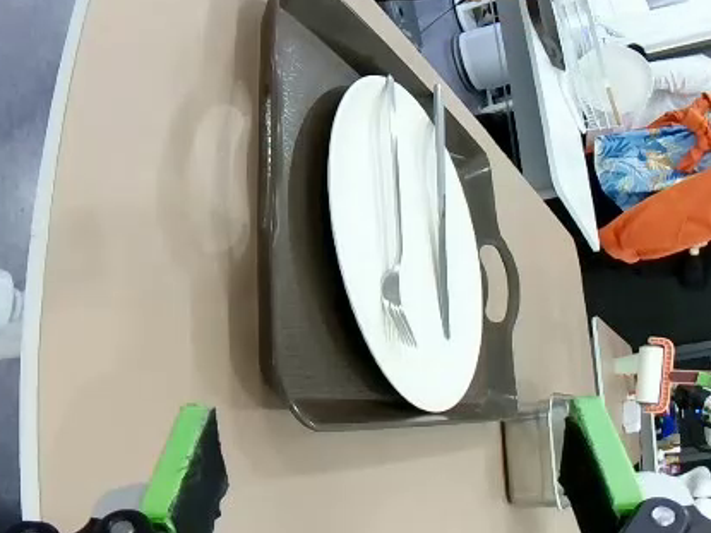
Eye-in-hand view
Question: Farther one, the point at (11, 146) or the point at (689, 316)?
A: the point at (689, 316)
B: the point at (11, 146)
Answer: A

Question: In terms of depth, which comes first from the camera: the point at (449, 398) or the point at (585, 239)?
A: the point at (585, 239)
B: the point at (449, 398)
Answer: B

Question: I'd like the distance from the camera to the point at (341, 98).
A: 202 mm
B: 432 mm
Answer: B

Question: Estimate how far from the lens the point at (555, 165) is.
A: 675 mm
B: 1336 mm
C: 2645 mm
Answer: B

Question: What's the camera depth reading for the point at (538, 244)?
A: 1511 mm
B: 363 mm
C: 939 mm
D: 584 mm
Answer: C

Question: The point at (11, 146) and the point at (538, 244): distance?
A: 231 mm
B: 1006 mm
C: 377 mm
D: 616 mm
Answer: B

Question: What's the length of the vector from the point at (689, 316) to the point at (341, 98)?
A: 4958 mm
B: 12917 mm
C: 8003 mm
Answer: A

